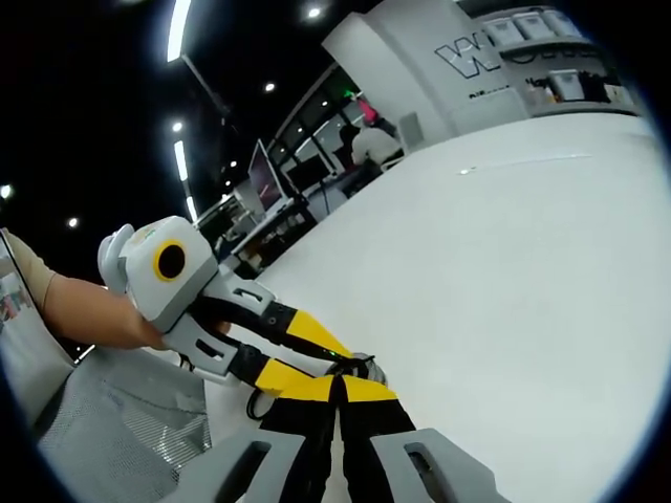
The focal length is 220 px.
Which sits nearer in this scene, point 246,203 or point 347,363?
point 347,363

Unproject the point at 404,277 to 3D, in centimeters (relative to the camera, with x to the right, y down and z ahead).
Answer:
(6.7, 1.2, 21.9)

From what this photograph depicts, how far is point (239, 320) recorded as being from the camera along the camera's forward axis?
6.20 inches

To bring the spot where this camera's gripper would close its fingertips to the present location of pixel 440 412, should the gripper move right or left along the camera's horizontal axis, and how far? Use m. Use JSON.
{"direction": "right", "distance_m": 0.053}

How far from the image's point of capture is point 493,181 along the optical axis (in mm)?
267

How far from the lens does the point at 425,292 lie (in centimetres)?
18.3

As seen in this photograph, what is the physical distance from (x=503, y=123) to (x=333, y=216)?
915mm

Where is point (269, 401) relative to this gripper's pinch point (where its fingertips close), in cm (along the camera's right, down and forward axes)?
(-6.7, 6.5, 4.5)

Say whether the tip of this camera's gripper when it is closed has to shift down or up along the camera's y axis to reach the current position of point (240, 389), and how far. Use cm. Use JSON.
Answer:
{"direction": "down", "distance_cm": 8.0}

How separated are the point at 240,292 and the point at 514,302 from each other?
0.664 ft

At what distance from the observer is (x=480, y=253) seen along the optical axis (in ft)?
0.576

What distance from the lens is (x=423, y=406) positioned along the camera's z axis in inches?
4.05

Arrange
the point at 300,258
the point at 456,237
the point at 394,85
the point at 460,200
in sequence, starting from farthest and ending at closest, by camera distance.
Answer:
the point at 394,85
the point at 300,258
the point at 460,200
the point at 456,237

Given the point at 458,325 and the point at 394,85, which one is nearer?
the point at 458,325

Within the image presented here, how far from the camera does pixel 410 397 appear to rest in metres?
0.113

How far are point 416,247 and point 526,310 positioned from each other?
6.20 inches

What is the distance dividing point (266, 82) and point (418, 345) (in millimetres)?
3488

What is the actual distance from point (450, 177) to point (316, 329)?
1.338ft

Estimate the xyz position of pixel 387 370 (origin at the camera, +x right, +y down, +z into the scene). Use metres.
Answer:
(0.034, 0.073, 0.140)

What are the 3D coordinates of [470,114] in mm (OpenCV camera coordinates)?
(637, -731, 740)

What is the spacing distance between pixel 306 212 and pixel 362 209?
0.320 m

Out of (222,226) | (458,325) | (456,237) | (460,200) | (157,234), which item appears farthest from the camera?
(222,226)

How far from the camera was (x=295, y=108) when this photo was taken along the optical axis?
3020mm

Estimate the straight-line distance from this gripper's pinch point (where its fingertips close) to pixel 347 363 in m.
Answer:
0.012

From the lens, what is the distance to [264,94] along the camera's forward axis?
2.419 m

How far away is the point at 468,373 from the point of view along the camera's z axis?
4.02 inches

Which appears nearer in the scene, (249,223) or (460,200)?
(460,200)
